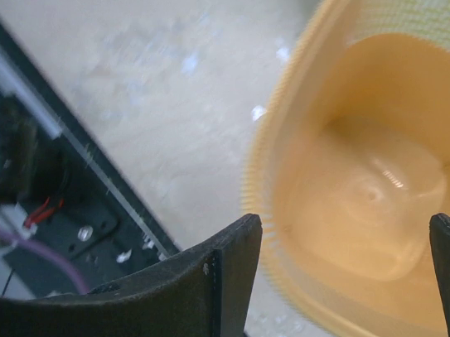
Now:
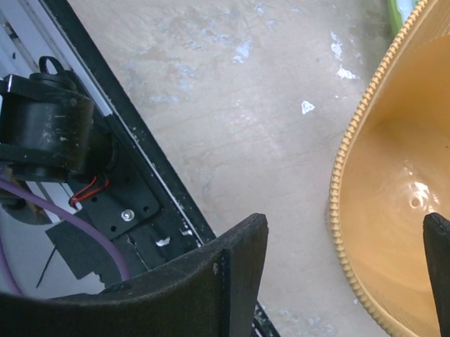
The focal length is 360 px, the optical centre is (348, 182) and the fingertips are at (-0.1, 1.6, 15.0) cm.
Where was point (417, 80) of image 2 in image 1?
[355, 78]
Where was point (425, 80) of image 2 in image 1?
[363, 79]
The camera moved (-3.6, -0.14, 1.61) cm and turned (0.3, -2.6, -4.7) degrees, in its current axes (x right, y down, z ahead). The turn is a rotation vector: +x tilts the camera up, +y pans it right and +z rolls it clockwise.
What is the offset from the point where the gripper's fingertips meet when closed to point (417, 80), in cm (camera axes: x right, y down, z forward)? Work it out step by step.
Same point in image 1: (355, 78)
Lens distortion: small
Without the rotation = (355, 78) rotated by (-0.3, 2.6, 4.7) degrees = (380, 81)
Parallax in x = 380 − 417 = -37 px
Pixels from centre = 380 − 348 = 32 px
Depth = (focal length × move right − pixels from centre × move ahead) / parallax = (360 × (-3.6) − 32 × 1.61) / (-37) = (-1296 − 51.52) / (-37) = -1347.52 / (-37) = 36.4 cm
Right of the camera = (x − centre x) × depth / focal length = (417 − 348) × 36.4 / 360 = 7.0 cm
Down from the camera = (y − centre y) × depth / focal length = (80 − 182) × 36.4 / 360 = -10.3 cm
Offset = (right, down, depth) − fingertips = (7.0, -10.3, 36.4) − (-0.1, 1.6, 15.0) = (7.1, -11.9, 21.4) cm
Would the fingertips close on that exact spot? no
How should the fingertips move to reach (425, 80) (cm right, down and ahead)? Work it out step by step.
Same point in image 1: (363, 79)
Lens distortion: small
Without the rotation = (363, 79) rotated by (-0.3, 2.6, 4.7) degrees = (388, 83)
Parallax in x = 388 − 425 = -37 px
Pixels from centre = 388 − 348 = 40 px
Depth = (focal length × move right − pixels from centre × move ahead) / parallax = (360 × (-3.6) − 40 × 1.61) / (-37) = (-1296 − 64.4) / (-37) = -1360.4 / (-37) = 36.8 cm
Right of the camera = (x − centre x) × depth / focal length = (425 − 348) × 36.8 / 360 = 7.9 cm
Down from the camera = (y − centre y) × depth / focal length = (80 − 182) × 36.8 / 360 = -10.4 cm
Offset = (right, down, depth) − fingertips = (7.9, -10.4, 36.8) − (-0.1, 1.6, 15.0) = (8.0, -12.0, 21.8) cm
Would the fingertips close on that exact spot? no
